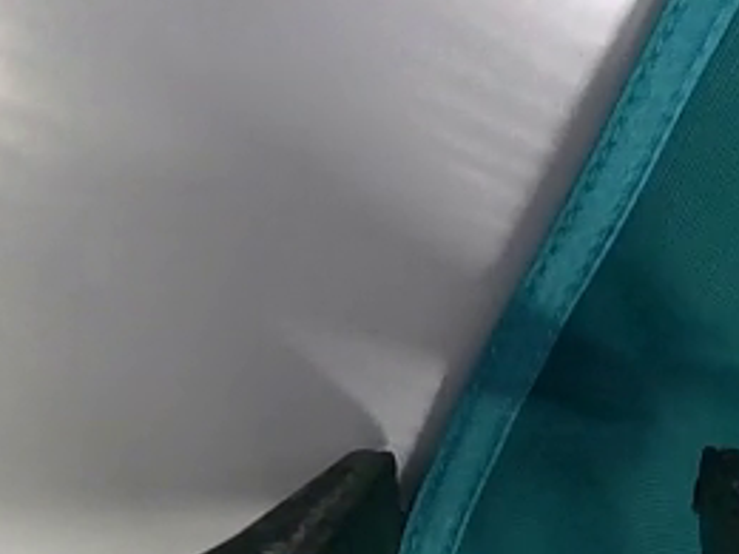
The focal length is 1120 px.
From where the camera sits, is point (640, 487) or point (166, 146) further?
point (640, 487)

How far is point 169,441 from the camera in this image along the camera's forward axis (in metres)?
0.146

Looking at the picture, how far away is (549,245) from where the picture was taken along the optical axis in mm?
140

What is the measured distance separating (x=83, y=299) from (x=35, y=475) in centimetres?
2.5

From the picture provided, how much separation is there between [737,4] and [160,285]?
7.5 cm

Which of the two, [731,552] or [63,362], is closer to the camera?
[731,552]

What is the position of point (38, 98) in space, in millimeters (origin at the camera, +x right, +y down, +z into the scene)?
(-34, -18, 126)

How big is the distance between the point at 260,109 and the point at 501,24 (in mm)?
29

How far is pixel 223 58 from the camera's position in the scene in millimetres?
126

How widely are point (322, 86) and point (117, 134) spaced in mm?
22

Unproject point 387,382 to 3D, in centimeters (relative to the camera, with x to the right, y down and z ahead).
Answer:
(0.3, 1.4, 14.6)

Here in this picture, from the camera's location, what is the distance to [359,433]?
14.9cm

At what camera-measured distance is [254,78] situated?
0.127m

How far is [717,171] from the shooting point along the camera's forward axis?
5.42 inches

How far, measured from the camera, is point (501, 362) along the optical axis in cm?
14.7

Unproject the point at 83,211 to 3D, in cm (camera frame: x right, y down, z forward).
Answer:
(-3.1, -0.7, 13.2)

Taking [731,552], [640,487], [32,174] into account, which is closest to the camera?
[731,552]

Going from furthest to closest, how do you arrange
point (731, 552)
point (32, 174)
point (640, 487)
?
point (640, 487) → point (32, 174) → point (731, 552)

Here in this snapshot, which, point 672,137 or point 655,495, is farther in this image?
point 655,495

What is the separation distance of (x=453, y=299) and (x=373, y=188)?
0.018 meters

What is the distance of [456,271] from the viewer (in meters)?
0.140

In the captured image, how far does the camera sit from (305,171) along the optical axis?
13.2cm
